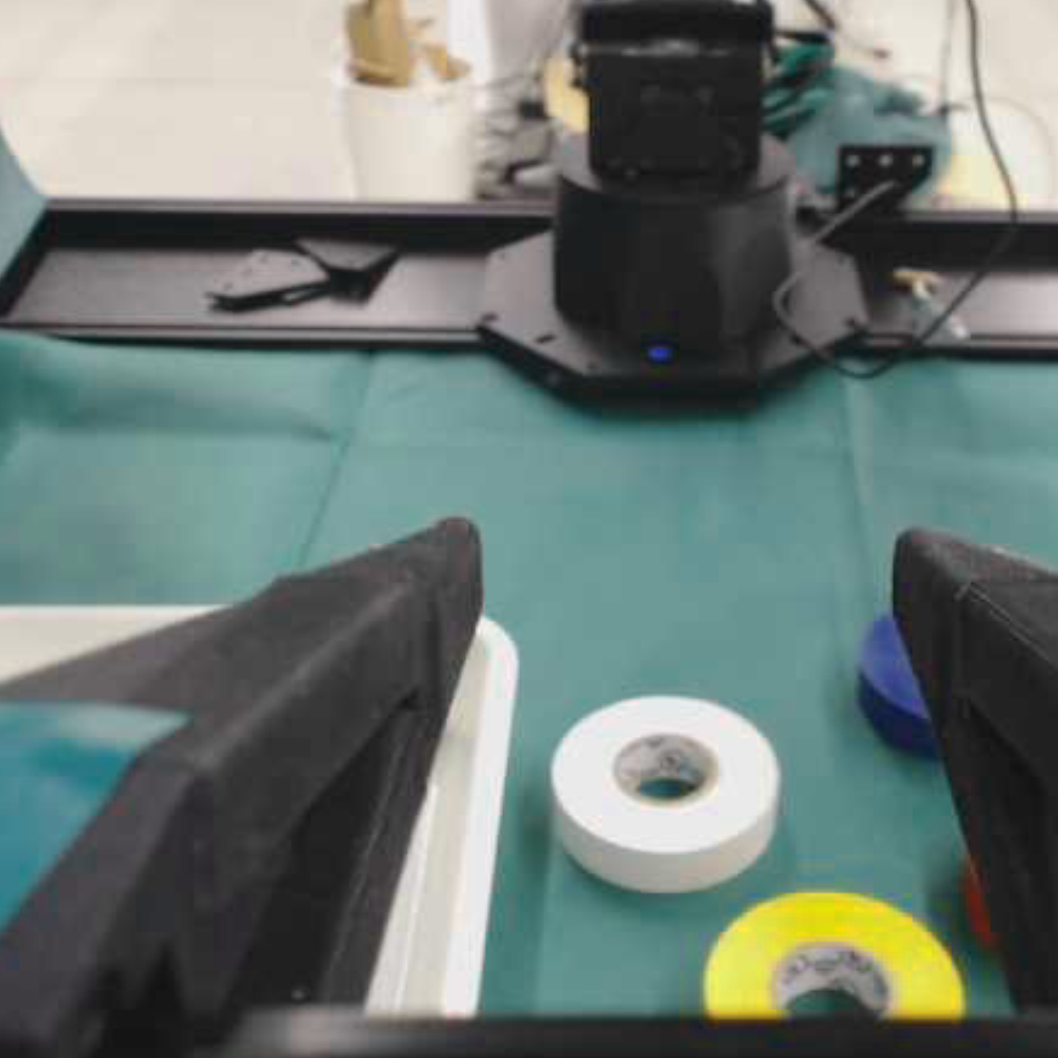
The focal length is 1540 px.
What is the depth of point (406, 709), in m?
0.143
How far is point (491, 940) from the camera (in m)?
0.489
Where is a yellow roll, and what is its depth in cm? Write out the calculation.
Position in the image: (801, 942)
Edge pixels: (709, 956), (950, 956)
Size in the image = 950 - 709 = 241 px
Actual size ≈ 7.2 cm
Depth = focal length · actual size / size in the image = 1540 · 7.2 / 241 = 46.0 cm
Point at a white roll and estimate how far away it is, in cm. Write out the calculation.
Position in the image: (687, 838)
Edge pixels: (554, 794), (777, 794)
Size in the image = 777 - 554 = 223 px
Actual size ≈ 7.4 cm
Depth = focal length · actual size / size in the image = 1540 · 7.4 / 223 = 51.1 cm
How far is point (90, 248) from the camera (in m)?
0.954
